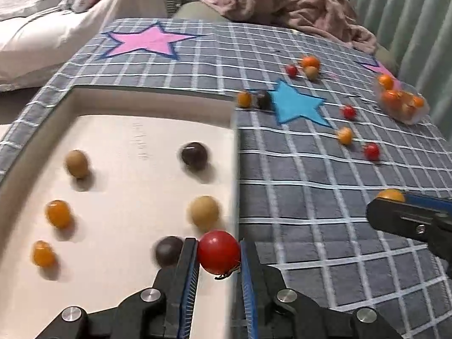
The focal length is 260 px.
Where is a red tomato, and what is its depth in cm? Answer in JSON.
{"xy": [218, 251], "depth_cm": 11.2}
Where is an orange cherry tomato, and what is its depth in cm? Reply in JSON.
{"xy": [385, 80], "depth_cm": 39.7}
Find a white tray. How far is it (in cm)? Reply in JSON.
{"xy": [131, 133], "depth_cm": 27.5}
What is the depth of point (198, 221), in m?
0.197
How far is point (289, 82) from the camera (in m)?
0.408
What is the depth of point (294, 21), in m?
0.875
